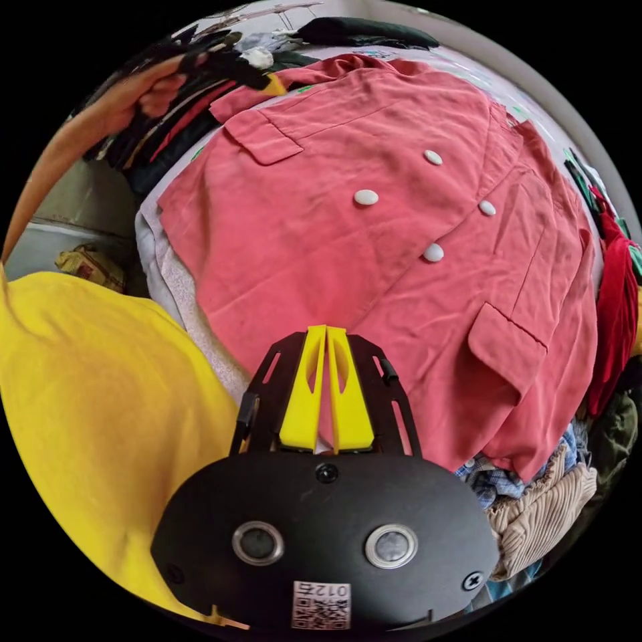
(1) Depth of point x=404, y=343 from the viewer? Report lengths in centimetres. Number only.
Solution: 18.3
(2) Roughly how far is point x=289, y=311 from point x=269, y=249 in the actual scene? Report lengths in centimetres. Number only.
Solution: 7.3
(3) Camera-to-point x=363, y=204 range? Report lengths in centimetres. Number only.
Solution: 17.6
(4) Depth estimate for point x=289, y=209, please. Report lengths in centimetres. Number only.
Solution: 19.1
